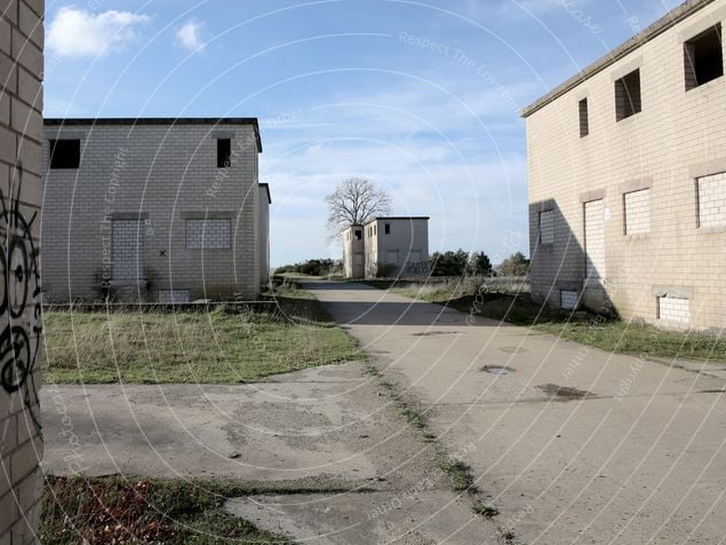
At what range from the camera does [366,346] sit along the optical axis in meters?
11.8

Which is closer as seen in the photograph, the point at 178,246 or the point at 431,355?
the point at 431,355

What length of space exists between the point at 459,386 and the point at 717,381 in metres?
3.46

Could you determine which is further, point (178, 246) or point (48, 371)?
point (178, 246)

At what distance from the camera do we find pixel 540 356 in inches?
410

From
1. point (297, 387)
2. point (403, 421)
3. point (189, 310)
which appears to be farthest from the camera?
point (189, 310)

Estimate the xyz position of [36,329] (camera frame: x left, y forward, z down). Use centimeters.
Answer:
(192, 335, 33)

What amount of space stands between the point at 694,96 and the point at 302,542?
12.2m

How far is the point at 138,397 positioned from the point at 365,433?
301 cm

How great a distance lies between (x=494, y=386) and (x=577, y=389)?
41.1 inches

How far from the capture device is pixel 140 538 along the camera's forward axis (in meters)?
3.28

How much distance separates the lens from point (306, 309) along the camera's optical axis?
62.3 ft

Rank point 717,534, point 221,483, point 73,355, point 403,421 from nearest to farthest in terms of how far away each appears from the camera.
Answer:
point 717,534, point 221,483, point 403,421, point 73,355

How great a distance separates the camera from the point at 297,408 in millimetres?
6687

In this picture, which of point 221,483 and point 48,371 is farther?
point 48,371

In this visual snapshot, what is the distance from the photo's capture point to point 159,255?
60.8 feet

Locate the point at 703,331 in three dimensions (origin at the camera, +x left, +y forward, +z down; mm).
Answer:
(-6740, 11827, 1171)

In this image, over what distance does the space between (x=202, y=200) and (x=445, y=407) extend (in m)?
13.7

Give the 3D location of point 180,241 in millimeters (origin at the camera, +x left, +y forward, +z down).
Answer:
(5906, 18585, -1012)

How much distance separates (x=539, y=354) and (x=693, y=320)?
395 centimetres

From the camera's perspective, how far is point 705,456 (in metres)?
4.95

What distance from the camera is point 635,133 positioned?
1415cm

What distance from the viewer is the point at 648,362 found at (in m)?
9.59
